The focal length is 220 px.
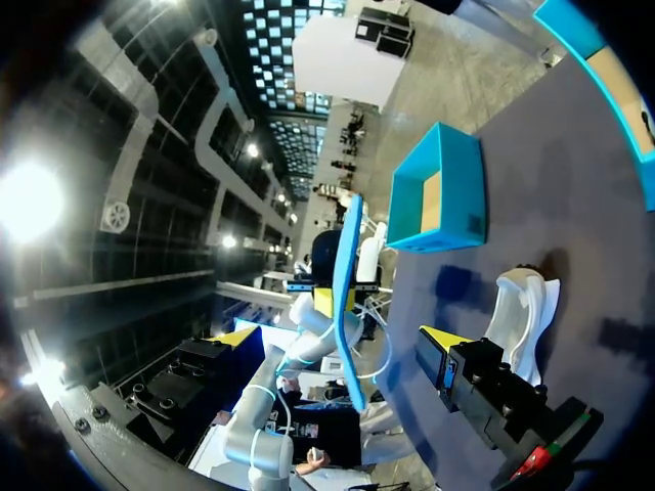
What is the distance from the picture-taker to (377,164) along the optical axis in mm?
5295

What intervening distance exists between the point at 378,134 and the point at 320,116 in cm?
237.6

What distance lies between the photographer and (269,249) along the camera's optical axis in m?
7.512

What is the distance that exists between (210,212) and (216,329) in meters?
3.943

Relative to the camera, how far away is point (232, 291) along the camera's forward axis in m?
6.217

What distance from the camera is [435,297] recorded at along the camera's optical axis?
61.9 centimetres

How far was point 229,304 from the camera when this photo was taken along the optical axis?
21.525 ft

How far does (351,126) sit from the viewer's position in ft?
21.268

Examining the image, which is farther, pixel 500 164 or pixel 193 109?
pixel 193 109

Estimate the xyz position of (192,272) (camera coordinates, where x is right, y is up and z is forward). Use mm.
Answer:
(-4219, -599, 5060)

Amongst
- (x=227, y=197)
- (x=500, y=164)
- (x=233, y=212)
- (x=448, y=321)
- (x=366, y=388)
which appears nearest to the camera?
(x=500, y=164)

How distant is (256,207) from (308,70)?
5.071 m

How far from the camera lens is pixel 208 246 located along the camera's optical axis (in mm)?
5546

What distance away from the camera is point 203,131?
155.26 inches

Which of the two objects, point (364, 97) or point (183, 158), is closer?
point (183, 158)

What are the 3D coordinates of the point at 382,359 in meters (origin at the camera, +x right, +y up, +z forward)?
(0.200, -0.531, 0.953)

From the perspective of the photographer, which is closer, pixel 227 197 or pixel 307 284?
pixel 307 284

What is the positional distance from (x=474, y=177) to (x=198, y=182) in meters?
5.953

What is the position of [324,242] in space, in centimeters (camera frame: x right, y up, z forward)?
(-2.5, 1.3, 32.7)

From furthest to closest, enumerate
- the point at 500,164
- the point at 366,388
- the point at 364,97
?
1. the point at 364,97
2. the point at 366,388
3. the point at 500,164

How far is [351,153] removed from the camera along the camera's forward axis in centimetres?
708.4

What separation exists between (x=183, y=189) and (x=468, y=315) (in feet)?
18.891

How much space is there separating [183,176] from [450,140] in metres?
5.555
